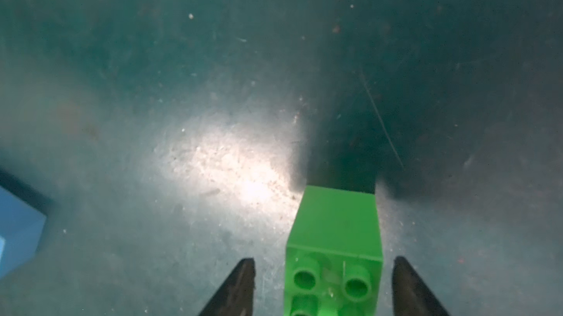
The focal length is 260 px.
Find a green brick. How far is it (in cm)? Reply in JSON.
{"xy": [334, 220], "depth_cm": 9.6}
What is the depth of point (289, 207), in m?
0.129
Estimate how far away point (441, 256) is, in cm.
12.4
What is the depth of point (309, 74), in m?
0.113
